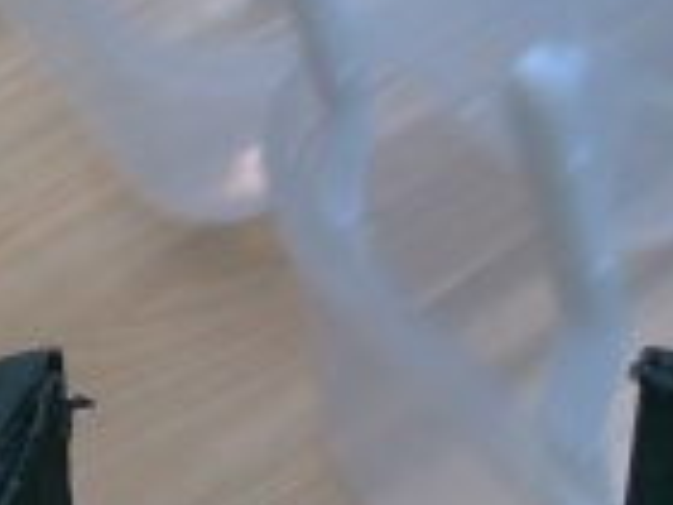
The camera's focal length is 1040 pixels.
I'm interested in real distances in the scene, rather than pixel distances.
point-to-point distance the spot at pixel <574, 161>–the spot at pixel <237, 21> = 244 mm.
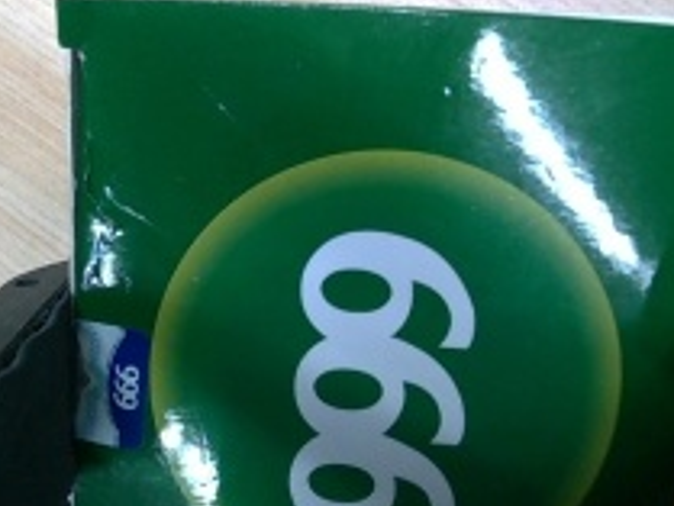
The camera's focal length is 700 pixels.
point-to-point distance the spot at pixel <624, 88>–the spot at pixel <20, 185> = 130 mm.
